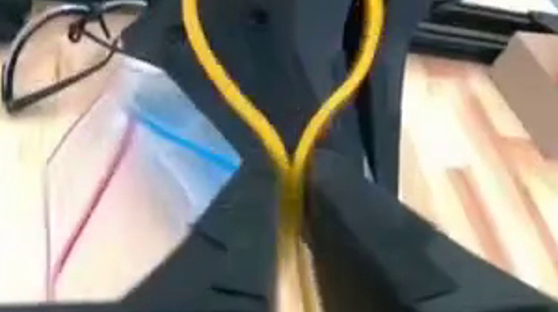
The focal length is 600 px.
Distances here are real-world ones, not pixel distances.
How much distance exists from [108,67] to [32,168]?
104mm

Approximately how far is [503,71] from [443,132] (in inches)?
4.21

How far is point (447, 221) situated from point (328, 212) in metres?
0.36

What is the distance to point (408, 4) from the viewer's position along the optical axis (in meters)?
0.15

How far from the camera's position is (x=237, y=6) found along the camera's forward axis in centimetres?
12.8

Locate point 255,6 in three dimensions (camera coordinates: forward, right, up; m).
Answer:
(0.127, -0.005, 0.032)

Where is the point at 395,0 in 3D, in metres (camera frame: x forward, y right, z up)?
(0.143, 0.027, 0.037)

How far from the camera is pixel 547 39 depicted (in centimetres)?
54.2

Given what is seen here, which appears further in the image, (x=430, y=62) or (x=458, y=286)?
(x=430, y=62)

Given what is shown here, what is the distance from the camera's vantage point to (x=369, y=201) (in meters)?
0.09

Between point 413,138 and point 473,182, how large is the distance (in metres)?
0.05

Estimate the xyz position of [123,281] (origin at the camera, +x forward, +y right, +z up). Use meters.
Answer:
(0.330, -0.084, -0.066)

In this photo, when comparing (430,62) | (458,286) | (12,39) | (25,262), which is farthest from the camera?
(430,62)

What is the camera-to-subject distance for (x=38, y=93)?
0.39 m

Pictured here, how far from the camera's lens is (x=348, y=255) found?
0.08m

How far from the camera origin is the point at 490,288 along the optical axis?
0.07m

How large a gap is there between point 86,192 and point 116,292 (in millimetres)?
67

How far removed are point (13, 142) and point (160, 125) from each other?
94 mm

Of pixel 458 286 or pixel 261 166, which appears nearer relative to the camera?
pixel 458 286

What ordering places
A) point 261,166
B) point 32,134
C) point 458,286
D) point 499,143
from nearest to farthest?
point 458,286, point 261,166, point 32,134, point 499,143

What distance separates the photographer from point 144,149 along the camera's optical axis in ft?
1.29

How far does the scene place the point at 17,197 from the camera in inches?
13.48

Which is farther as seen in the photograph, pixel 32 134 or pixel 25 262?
pixel 32 134
